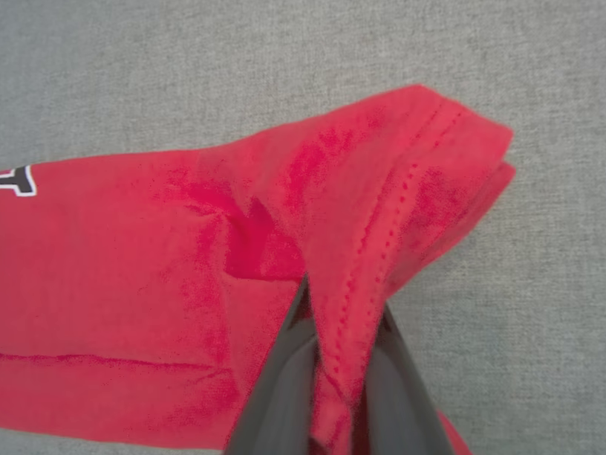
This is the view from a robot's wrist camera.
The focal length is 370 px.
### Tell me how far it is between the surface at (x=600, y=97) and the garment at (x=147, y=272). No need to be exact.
Roughly 20 centimeters

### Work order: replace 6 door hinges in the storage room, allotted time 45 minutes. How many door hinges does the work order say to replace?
6 hinges

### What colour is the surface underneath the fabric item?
Grey

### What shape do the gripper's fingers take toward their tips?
They taper, getting narrower toward the tips.

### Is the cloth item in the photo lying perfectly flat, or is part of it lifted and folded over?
Part of it is lifted and folded over near the gripper.

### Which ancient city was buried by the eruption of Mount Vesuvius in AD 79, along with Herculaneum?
Pompeii

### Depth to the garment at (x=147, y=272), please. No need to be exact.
Roughly 17 centimeters

